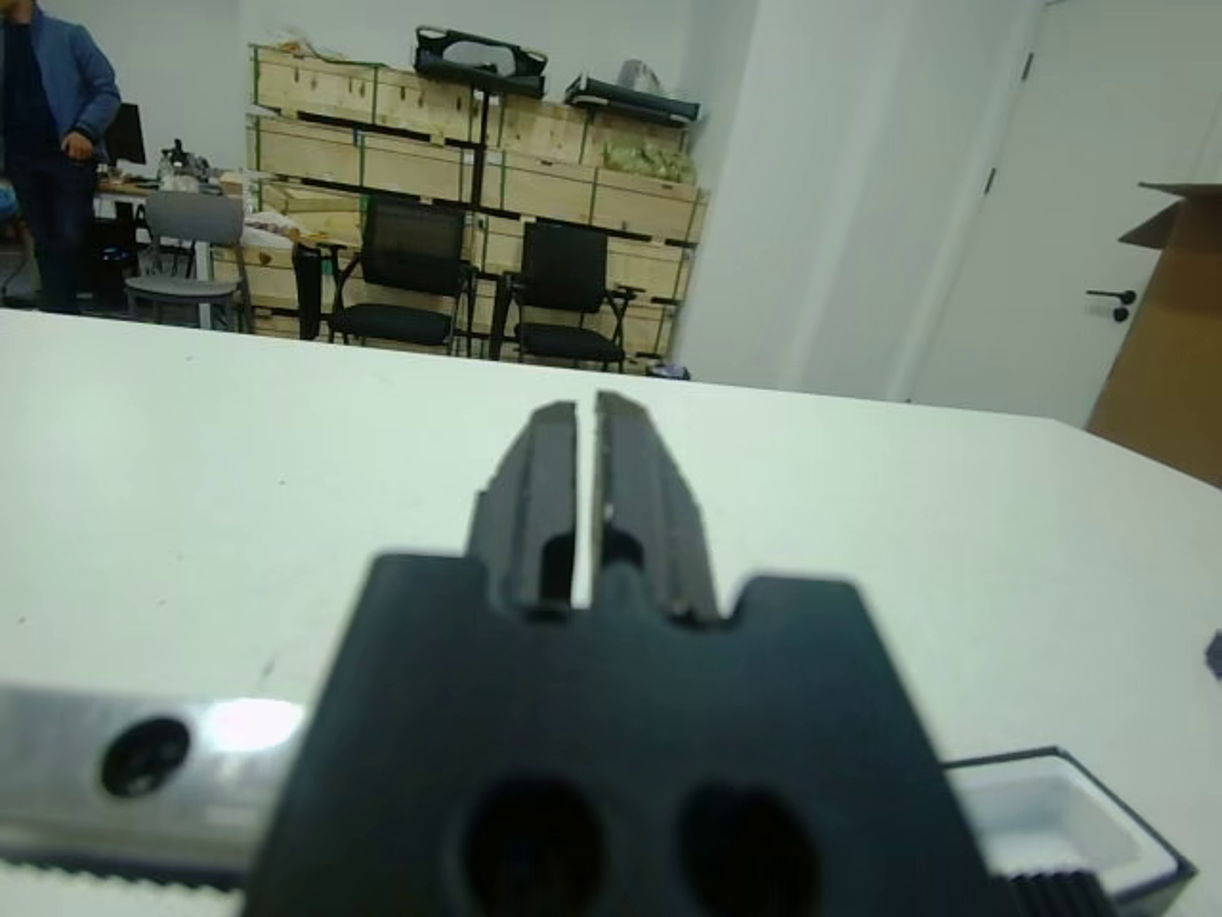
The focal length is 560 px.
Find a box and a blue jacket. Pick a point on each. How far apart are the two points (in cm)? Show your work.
Box: pixel (1159, 402), depth ≈ 152.1 cm
Blue jacket: pixel (79, 75), depth ≈ 188.7 cm
Difference in the image plane ≈ 355.2 cm
Depth difference = 188.7 - 152.1 = 36.6 cm
Straight-line distance = sqrt(difference in the image plane^2 + depth difference^2) = sqrt(355.2^2 + 36.6^2) = 357.1 cm
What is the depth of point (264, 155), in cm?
238.9
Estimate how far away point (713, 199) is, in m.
2.396
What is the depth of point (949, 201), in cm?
239.4
